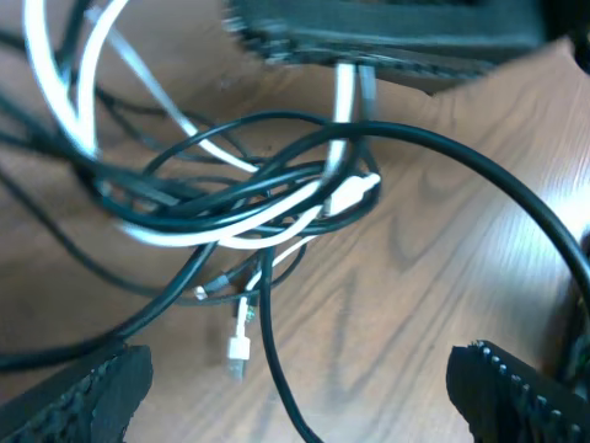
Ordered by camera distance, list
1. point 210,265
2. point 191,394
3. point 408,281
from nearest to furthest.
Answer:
1. point 191,394
2. point 210,265
3. point 408,281

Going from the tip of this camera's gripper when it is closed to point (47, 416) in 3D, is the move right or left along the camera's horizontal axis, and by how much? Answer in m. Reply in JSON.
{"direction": "left", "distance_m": 0.042}

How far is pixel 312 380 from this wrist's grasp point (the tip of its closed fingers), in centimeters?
22.3

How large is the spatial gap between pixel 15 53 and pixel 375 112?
0.365 metres

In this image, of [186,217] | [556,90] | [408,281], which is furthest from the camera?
[556,90]

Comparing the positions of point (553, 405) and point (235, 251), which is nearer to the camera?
point (553, 405)

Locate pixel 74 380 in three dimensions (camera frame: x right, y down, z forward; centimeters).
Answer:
(-4.1, 3.0, 7.5)

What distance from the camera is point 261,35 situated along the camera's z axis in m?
0.098

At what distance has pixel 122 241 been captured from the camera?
31.0cm

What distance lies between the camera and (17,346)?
258 mm

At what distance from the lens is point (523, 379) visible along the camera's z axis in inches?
2.94

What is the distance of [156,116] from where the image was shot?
377 mm

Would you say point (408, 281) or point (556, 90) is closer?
point (408, 281)

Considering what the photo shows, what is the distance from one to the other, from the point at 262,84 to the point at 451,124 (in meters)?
0.243

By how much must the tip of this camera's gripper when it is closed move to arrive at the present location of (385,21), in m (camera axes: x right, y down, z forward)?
(0.021, -0.083, 0.002)

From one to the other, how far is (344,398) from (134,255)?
19.3cm

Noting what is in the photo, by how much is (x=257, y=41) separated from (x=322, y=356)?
10.27 inches

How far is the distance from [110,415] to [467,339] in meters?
0.338

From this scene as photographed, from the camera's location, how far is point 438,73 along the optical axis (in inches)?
4.69

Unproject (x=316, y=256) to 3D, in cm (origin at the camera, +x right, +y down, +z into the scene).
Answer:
(1.9, 3.1, 35.2)

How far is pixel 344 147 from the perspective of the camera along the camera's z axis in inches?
5.12

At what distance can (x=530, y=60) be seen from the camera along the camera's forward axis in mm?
644

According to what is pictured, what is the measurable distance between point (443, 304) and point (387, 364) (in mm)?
85

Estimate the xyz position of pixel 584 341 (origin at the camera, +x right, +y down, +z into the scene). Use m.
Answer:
(0.271, 0.112, 0.365)

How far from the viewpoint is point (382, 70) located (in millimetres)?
117

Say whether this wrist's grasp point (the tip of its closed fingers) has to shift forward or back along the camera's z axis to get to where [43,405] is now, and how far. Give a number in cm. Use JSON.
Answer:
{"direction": "back", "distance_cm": 2.9}
